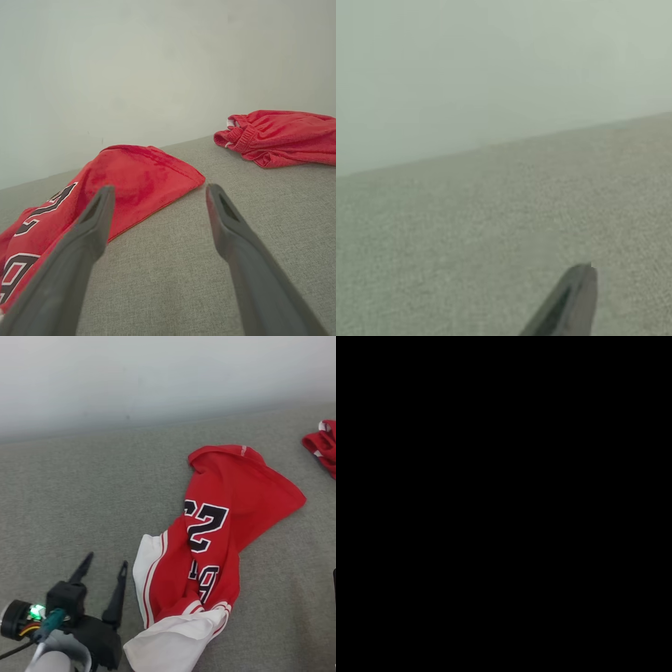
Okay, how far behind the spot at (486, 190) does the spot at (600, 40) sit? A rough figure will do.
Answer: Estimated 9 inches.
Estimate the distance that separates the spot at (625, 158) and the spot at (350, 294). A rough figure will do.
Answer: Best guess: 7 inches.
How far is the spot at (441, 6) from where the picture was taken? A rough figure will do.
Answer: The spot at (441, 6) sits about 20 inches away.
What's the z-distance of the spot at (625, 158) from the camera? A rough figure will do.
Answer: 13 inches.
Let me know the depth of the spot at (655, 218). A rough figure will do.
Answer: 10 inches from the camera.
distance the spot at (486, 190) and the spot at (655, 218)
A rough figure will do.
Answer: The distance is about 4 inches.
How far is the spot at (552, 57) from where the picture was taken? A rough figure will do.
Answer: It's 21 inches away.
